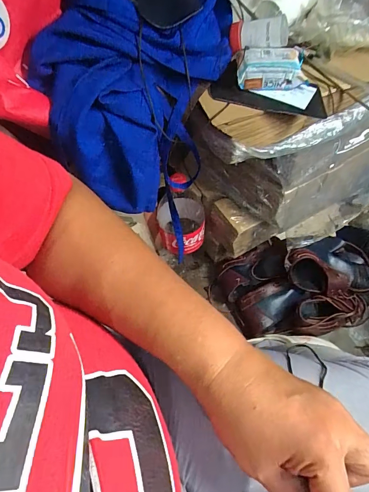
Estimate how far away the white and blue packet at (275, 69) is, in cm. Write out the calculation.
Edges: (237, 70), (301, 68)
Physical span ≈ 8.3 cm
Apparent span = √((301 - 237)² + (70 - 68)²) = 64 px
Focal length ≈ 350 px
Distance from the camera = focal length × physical span / apparent span = 350 × 8.3 / 64 = 45.4 cm
